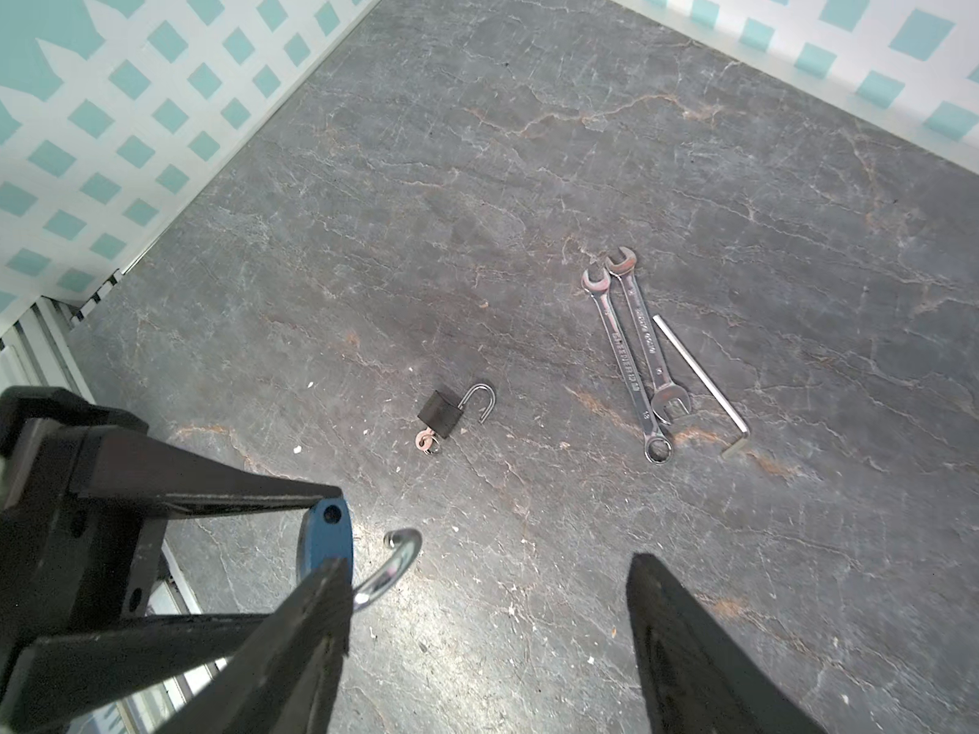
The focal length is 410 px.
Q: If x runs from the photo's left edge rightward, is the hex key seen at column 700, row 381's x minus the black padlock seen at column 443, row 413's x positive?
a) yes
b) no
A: a
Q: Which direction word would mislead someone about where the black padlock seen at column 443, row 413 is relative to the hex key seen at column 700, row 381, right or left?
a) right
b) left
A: a
